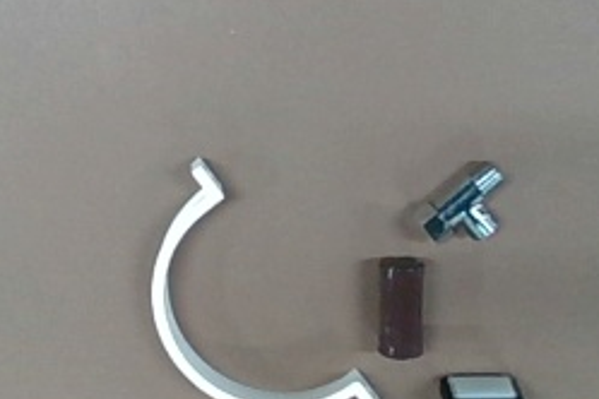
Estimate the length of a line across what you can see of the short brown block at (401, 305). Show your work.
Actual size ≈ 6.5 cm
Edge pixels: (401, 258), (401, 359)
Size in the image = 359 - 258 = 101 px
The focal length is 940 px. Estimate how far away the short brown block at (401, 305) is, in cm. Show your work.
Depth = focal length × actual size / size in the image = 940 × 6.5 / 101 = 60.5 cm
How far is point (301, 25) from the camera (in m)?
0.577
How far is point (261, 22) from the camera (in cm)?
57.8
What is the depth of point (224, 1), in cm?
57.5
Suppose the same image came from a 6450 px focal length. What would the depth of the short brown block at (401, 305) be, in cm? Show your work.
Depth = focal length × actual size / size in the image = 6450 × 6.5 / 101 = 415.1 cm
